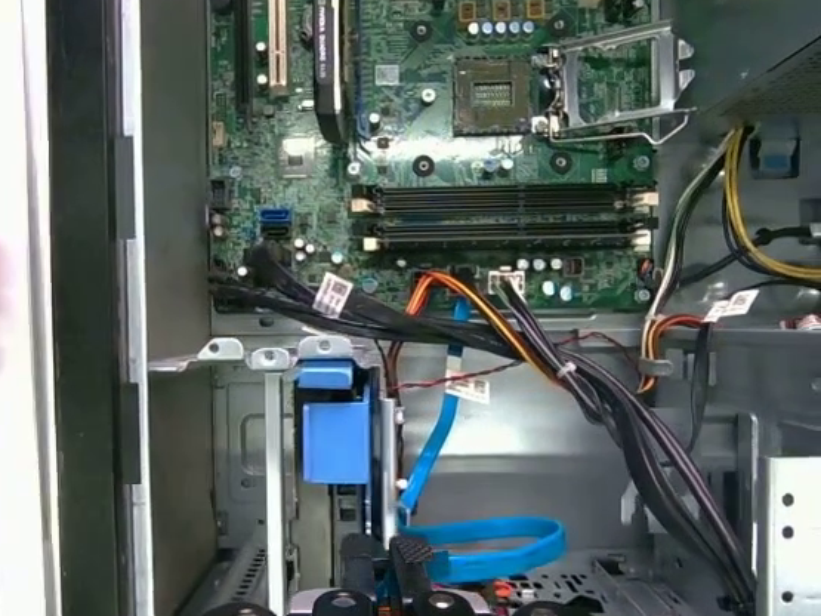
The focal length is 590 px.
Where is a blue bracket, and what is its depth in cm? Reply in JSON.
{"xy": [336, 425], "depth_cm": 19.0}
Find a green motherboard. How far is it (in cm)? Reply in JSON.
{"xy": [431, 171], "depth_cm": 32.5}
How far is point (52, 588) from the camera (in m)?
0.366
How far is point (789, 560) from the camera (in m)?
0.178
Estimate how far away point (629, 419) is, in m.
0.247
